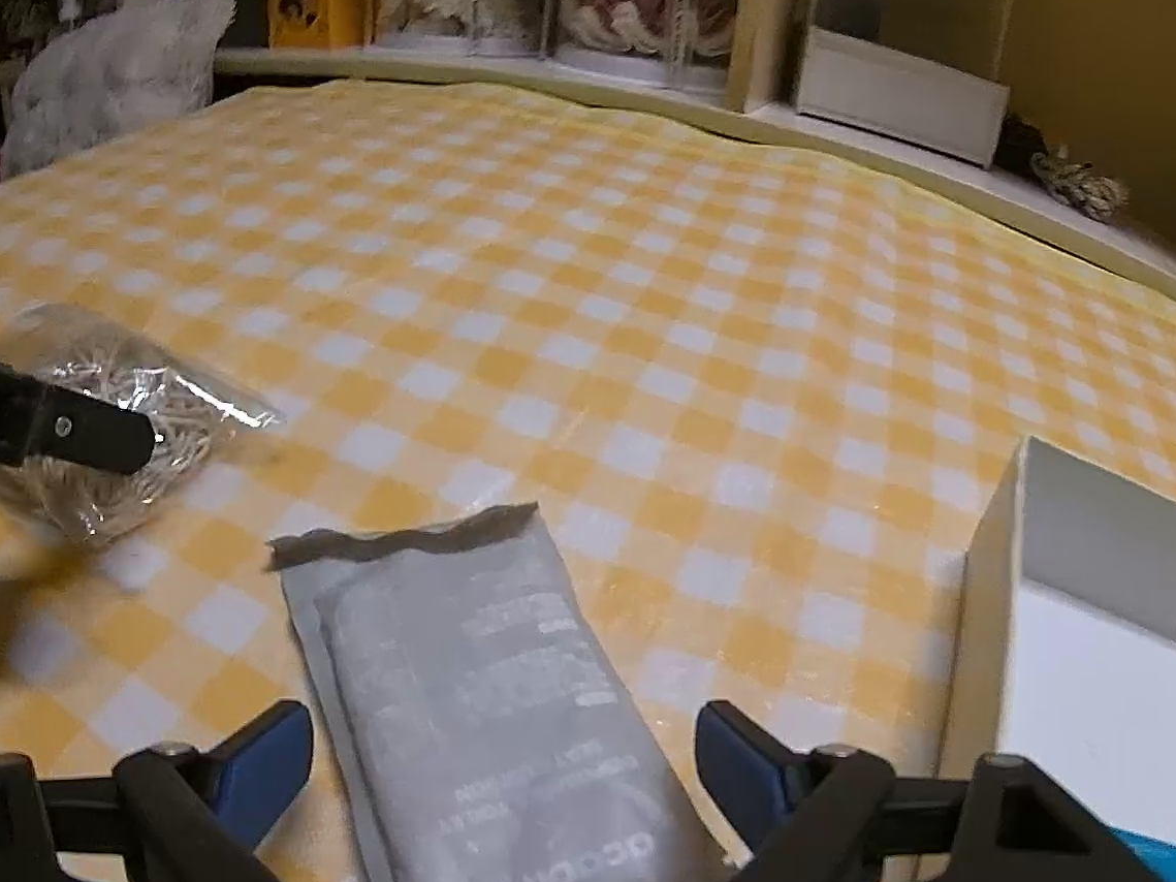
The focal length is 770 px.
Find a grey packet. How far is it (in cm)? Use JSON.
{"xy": [507, 781], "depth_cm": 15.4}
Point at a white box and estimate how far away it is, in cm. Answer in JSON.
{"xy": [868, 87], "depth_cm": 48.7}
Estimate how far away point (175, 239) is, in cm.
34.6
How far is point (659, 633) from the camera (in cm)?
20.6
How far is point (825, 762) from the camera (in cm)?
9.3
